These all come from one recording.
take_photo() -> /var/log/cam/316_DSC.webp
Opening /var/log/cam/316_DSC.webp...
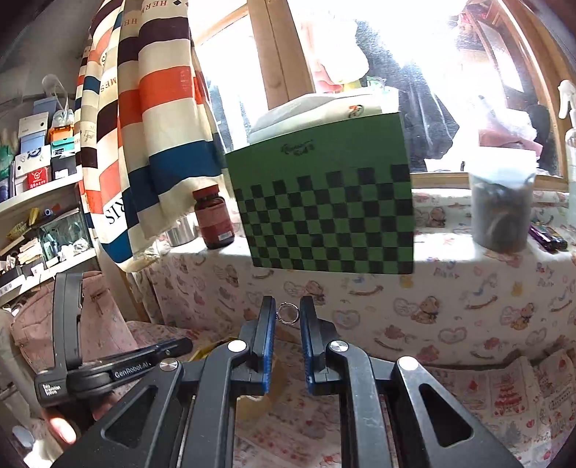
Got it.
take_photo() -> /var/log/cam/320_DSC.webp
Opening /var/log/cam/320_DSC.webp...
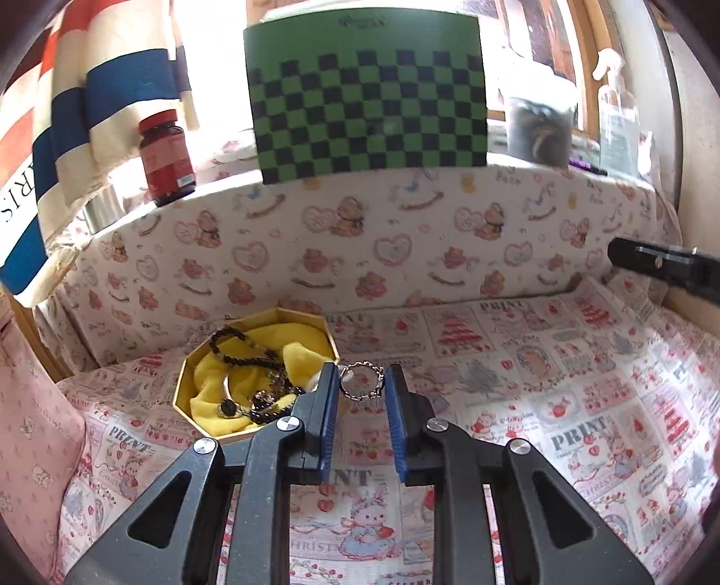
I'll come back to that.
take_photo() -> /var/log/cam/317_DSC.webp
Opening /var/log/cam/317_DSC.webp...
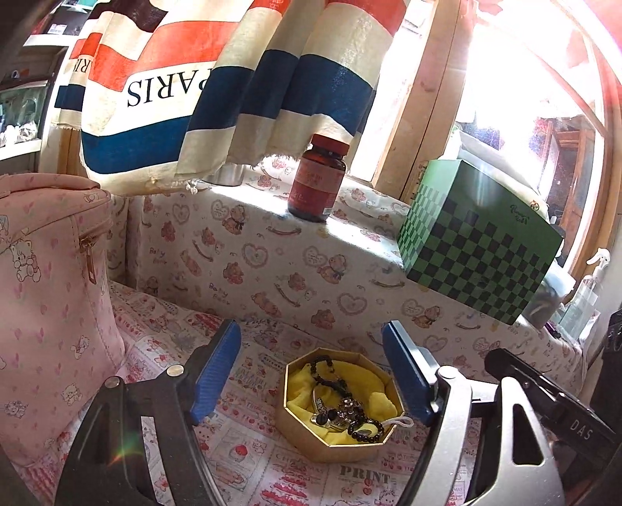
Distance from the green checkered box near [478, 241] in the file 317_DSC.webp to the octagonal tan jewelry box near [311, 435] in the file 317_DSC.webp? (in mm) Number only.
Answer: 233
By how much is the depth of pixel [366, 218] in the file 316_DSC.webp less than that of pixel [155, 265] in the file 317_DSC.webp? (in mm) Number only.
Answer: 153
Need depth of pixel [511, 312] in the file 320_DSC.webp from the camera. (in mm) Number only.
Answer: 259
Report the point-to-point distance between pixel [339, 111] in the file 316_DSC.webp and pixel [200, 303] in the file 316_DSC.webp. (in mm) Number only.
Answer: 400
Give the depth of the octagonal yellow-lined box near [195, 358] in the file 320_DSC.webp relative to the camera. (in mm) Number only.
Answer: 190
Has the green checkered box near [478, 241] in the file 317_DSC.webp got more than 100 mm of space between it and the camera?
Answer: yes
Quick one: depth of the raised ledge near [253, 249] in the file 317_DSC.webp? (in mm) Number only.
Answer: 289
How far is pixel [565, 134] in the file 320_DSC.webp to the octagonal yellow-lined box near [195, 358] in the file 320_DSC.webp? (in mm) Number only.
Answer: 418
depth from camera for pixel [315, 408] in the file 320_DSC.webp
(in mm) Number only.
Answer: 88
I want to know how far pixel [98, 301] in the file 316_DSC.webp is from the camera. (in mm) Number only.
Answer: 261
